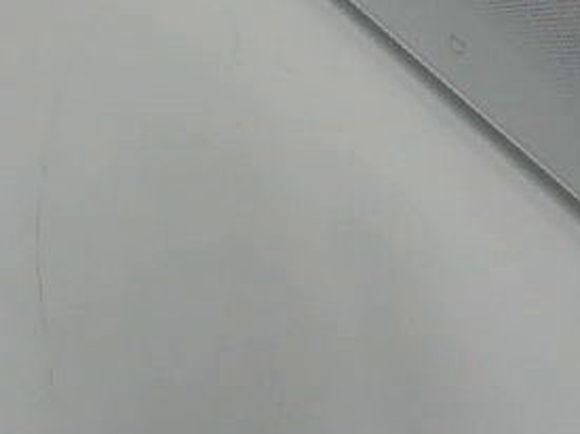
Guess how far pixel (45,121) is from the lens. 0.437 metres
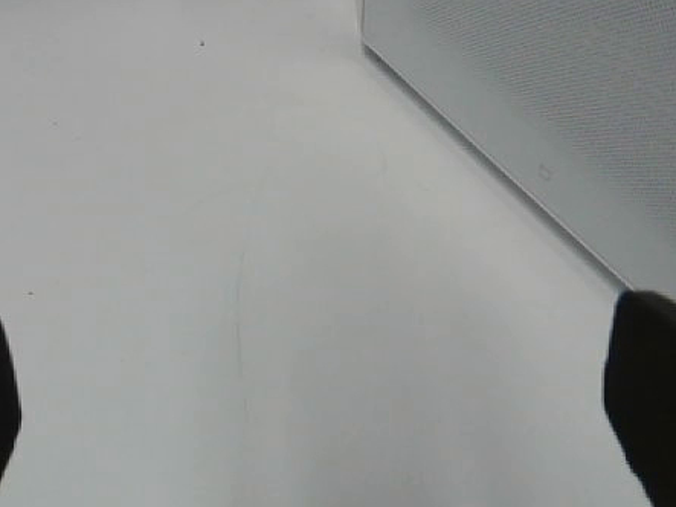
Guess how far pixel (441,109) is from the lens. 0.485 metres
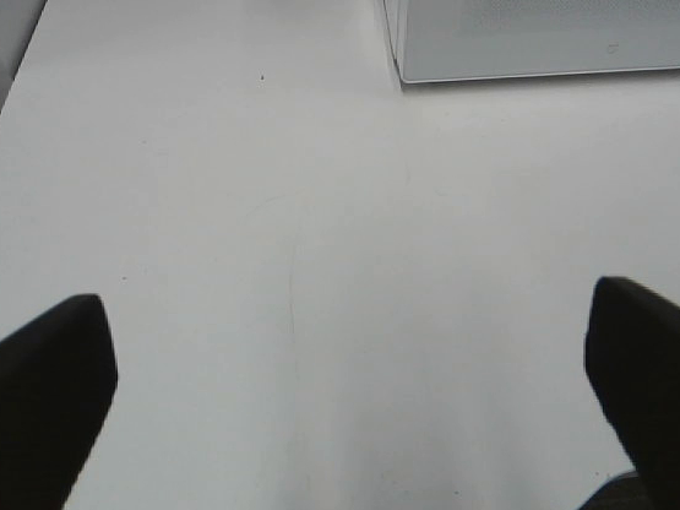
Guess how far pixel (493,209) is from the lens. 0.446 metres
